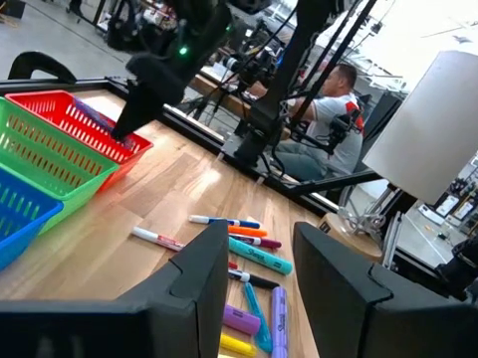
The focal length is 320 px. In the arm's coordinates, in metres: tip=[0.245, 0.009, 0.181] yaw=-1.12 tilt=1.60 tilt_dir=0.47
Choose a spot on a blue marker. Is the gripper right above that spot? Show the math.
Blue marker: at (262, 337)
Spot straight below the gripper: below the image
Error right in the image ≈ 0.115 m
Error up in the image ≈ 0.163 m
Image right, in the arm's axes = (cos(yaw), sin(yaw)) = (cos(-1.12), sin(-1.12)) = (0.436, -0.900)
Image up, in the arm's axes = (-sin(yaw), cos(yaw)) = (0.900, 0.436)
Move = error right · image right + error up · image up = 0.115 · (0.436, -0.900) + 0.163 · (0.900, 0.436) = (0.197, -0.032) m
Target = tip + move = (0.245, 0.009) + (0.197, -0.032) = (0.442, -0.023) m
Distance to move = √(0.197² + (-0.032)²) = 0.200 m
Lined up (within 0.02 m)? 0.200 ≥ 0.02, so no
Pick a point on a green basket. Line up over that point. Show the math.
Green basket: at (28, 147)
Spot straight below the gripper: below the image
Error right in the image ≈ -0.203 m
Error up in the image ≈ 0.259 m
Image right, in the arm's axes = (cos(yaw), sin(yaw)) = (cos(-1.12), sin(-1.12)) = (0.436, -0.900)
Image up, in the arm's axes = (-sin(yaw), cos(yaw)) = (0.900, 0.436)
Move = error right · image right + error up · image up = -0.203 · (0.436, -0.900) + 0.259 · (0.900, 0.436) = (0.145, 0.296) m
Target = tip + move = (0.245, 0.009) + (0.145, 0.296) = (0.390, 0.305) m
Distance to move = √(0.145² + 0.296²) = 0.330 m
Lined up already (within 0.02 m)? 0.330 ≥ 0.02, so no
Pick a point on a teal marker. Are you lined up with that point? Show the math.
Teal marker: at (242, 249)
Spot straight below the gripper: below the image
Error right in the image ≈ 0.085 m
Error up in the image ≈ 0.298 m
Image right, in the arm's axes = (cos(yaw), sin(yaw)) = (cos(-1.12), sin(-1.12)) = (0.436, -0.900)
Image up, in the arm's axes = (-sin(yaw), cos(yaw)) = (0.900, 0.436)
Move = error right · image right + error up · image up = 0.085 · (0.436, -0.900) + 0.298 · (0.900, 0.436) = (0.305, 0.053) m
Target = tip + move = (0.245, 0.009) + (0.305, 0.053) = (0.550, 0.062) m
Distance to move = √(0.305² + 0.053²) = 0.310 m
Lined up (within 0.02 m)? 0.310 ≥ 0.02, so no
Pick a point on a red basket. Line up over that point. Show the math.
Red basket: at (50, 104)
Spot straight below the gripper: below the image
Error right in the image ≈ -0.241 m
Error up in the image ≈ 0.353 m
Image right, in the arm's axes = (cos(yaw), sin(yaw)) = (cos(-1.12), sin(-1.12)) = (0.436, -0.900)
Image up, in the arm's axes = (-sin(yaw), cos(yaw)) = (0.900, 0.436)
Move = error right · image right + error up · image up = -0.241 · (0.436, -0.900) + 0.353 · (0.900, 0.436) = (0.213, 0.371) m
Target = tip + move = (0.245, 0.009) + (0.213, 0.371) = (0.458, 0.380) m
Distance to move = √(0.213² + 0.371²) = 0.428 m
Lined up already (within 0.02 m)? 0.428 ≥ 0.02, so no
